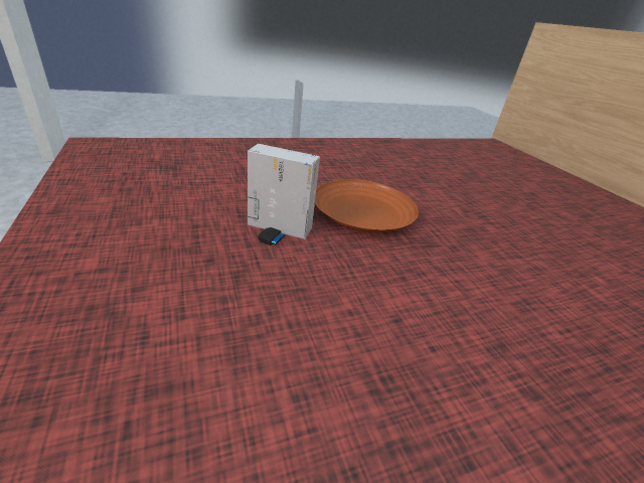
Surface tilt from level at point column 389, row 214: 0°
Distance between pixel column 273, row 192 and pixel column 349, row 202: 17 centimeters
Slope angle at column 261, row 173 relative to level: 90°
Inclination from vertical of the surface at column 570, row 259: 90°
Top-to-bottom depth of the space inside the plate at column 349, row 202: 2 centimeters
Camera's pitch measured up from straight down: 56°
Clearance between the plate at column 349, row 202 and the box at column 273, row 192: 2 centimeters
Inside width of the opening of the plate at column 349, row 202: 17 centimeters
